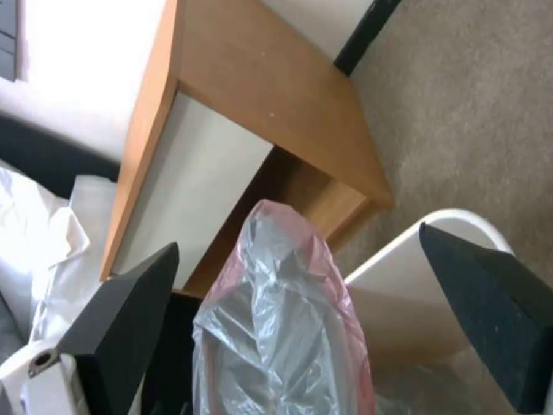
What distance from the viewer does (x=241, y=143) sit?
427 mm

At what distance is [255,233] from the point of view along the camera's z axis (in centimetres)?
30.3

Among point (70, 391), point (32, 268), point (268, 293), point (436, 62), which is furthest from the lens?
point (32, 268)

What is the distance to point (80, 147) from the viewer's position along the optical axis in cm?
78.2

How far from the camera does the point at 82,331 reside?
77mm

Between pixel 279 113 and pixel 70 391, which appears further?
pixel 279 113

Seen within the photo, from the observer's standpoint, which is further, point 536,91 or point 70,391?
point 536,91

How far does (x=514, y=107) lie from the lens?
0.446 m

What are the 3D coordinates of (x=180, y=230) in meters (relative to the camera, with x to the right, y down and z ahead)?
(-0.168, 0.031, 0.521)

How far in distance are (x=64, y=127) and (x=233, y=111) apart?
0.592m

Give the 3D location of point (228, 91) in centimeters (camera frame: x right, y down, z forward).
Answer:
(-6.4, -11.8, 40.4)

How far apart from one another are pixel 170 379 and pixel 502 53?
2.468 feet

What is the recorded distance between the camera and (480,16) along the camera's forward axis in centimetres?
51.6

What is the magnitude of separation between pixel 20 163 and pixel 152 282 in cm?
84.3

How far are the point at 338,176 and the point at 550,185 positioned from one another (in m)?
0.285

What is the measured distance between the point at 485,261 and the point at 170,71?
13.47 inches

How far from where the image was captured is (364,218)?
24.18 inches

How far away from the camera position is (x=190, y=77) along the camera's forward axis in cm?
36.5

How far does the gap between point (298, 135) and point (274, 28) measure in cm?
24.7

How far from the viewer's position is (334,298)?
26.2 centimetres

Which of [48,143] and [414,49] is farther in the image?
[48,143]

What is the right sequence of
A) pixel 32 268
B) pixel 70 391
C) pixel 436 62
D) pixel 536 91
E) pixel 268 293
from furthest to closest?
pixel 32 268 → pixel 436 62 → pixel 536 91 → pixel 268 293 → pixel 70 391

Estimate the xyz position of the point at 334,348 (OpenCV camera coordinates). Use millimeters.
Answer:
(46, 85, 238)
